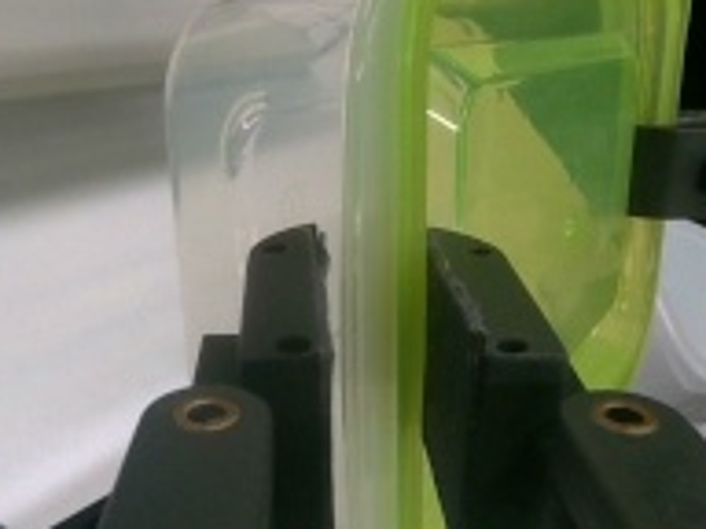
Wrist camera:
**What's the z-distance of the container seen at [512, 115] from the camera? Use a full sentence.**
Seen from the camera, the container seen at [512, 115] lies at a depth of 0.198 m.

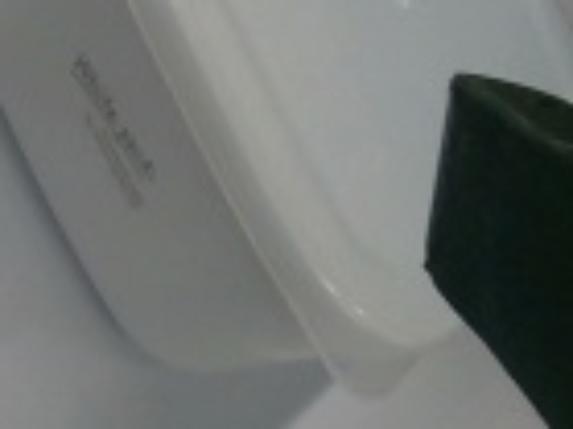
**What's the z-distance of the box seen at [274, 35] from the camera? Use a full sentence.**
Seen from the camera, the box seen at [274, 35] lies at a depth of 0.151 m.

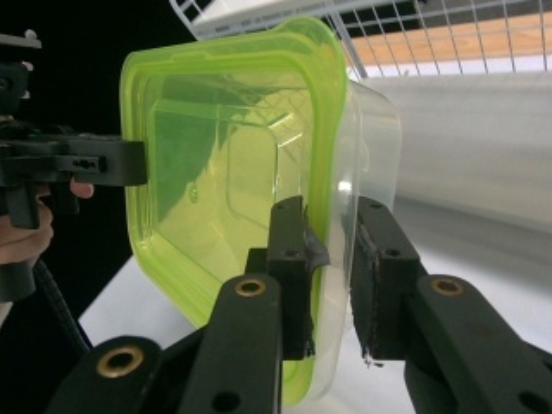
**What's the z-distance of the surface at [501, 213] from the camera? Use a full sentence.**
Seen from the camera, the surface at [501, 213] lies at a depth of 0.272 m.

